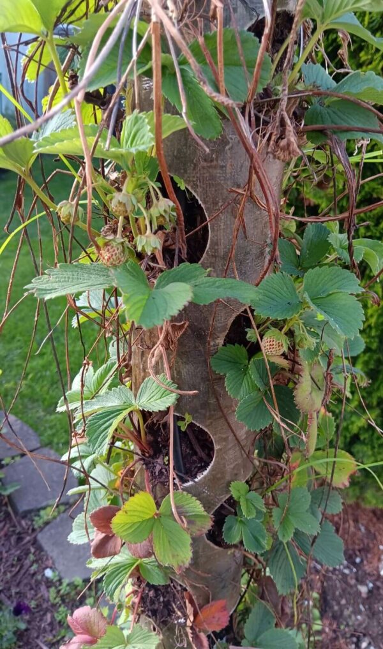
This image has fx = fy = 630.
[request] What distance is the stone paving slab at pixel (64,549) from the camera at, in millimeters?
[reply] 1516 millimeters
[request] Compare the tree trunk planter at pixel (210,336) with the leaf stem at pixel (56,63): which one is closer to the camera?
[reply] The leaf stem
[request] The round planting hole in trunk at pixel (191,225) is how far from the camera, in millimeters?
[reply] 658 millimeters
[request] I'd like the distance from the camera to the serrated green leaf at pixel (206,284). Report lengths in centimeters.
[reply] 53.6 centimeters
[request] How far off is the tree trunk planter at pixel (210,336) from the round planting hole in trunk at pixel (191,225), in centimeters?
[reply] 11.8 centimeters
